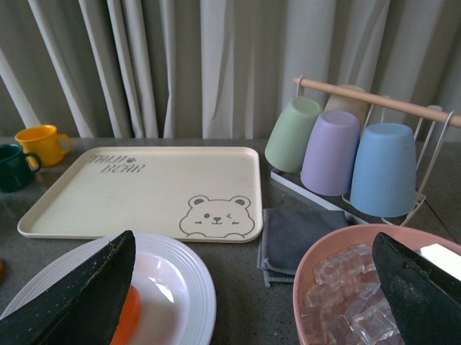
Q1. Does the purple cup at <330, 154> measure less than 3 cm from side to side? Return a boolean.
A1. false

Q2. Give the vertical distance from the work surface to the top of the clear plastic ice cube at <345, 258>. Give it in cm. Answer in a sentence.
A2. It reaches 7.7 cm.

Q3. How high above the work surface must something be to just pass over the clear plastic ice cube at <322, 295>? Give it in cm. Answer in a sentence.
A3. It reaches 6.9 cm.

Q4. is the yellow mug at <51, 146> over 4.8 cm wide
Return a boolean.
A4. true

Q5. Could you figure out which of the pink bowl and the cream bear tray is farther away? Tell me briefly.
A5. The cream bear tray, I'd say.

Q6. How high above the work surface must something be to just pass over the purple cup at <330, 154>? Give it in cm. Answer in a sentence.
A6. Its top is 16.1 cm up.

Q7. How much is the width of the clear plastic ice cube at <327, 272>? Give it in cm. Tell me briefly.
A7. Maybe 2.9 cm.

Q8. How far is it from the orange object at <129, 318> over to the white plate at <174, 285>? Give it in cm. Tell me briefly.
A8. Best guess: 6.3 cm.

